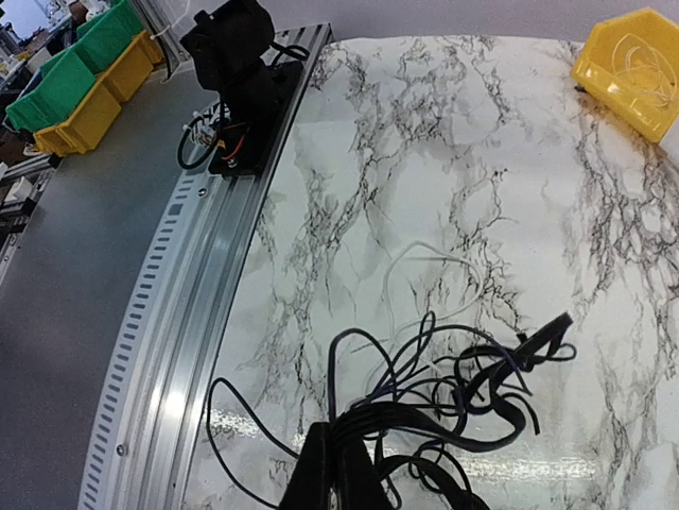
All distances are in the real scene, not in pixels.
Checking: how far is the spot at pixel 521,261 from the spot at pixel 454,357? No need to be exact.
About 9 cm
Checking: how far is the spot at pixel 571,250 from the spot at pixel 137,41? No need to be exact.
About 74 cm
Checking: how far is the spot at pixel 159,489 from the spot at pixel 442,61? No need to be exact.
About 54 cm
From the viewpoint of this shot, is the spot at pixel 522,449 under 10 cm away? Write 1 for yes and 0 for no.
0
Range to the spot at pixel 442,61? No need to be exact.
About 39 cm
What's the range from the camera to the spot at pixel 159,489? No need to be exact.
About 24 cm
